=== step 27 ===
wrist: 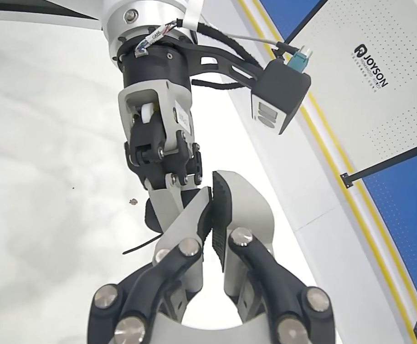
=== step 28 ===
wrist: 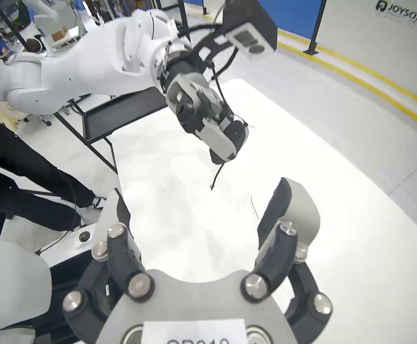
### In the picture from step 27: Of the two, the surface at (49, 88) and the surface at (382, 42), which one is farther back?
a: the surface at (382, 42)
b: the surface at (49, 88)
a: the surface at (382, 42)

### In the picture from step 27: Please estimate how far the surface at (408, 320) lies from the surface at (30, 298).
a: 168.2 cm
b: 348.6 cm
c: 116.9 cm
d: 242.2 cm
d: 242.2 cm

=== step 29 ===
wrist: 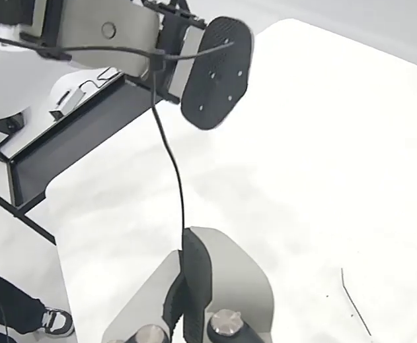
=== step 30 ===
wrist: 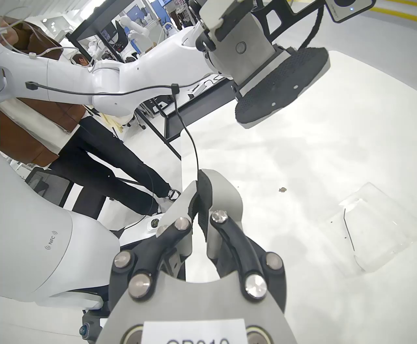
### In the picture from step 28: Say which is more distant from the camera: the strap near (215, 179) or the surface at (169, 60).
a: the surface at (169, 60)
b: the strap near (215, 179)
b: the strap near (215, 179)

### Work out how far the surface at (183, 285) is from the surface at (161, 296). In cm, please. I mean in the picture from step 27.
1.1 cm

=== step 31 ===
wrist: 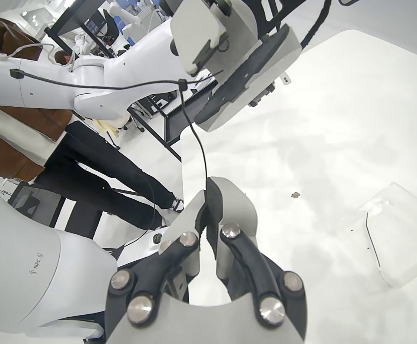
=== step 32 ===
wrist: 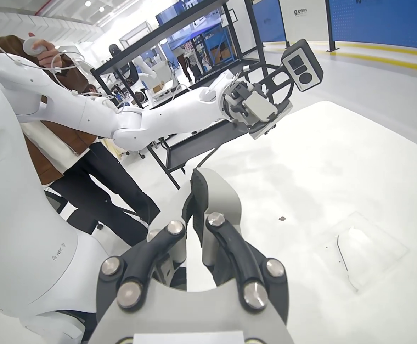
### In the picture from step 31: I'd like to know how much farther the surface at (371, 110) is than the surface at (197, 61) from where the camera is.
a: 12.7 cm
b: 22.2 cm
b: 22.2 cm

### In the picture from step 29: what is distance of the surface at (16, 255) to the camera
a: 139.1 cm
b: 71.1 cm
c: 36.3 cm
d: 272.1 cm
a: 139.1 cm

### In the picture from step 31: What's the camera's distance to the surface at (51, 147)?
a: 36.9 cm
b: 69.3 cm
b: 69.3 cm

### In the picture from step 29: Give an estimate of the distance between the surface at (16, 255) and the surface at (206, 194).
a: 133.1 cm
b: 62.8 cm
a: 133.1 cm

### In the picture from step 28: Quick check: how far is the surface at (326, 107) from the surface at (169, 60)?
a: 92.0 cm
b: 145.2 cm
b: 145.2 cm

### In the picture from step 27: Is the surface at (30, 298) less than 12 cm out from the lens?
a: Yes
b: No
b: No

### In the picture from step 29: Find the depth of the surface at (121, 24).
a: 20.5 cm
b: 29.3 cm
a: 20.5 cm

